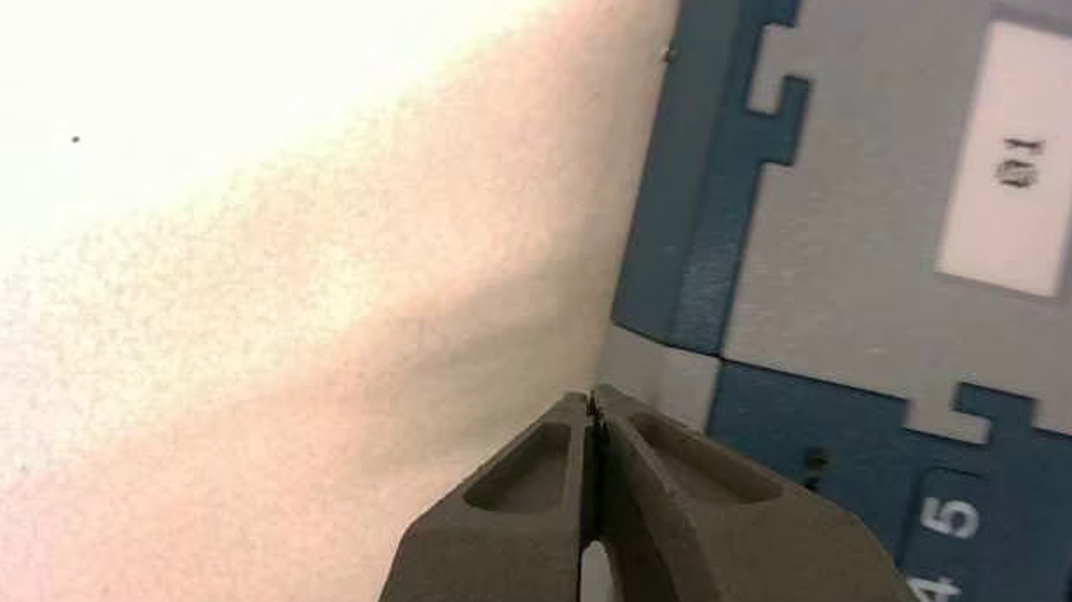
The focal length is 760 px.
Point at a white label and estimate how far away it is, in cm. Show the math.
Location: (1044, 68)
Endpoints: (995, 284), (1052, 33)
Size in the image = √((1052 − 995)² + (284 − 33)²) = 257 px
Real size ≈ 4.8 cm
Depth = focal length × real size / size in the image = 760 × 4.8 / 257 = 14.2 cm
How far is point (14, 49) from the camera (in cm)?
20.7
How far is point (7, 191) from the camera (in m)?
0.208
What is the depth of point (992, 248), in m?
0.139
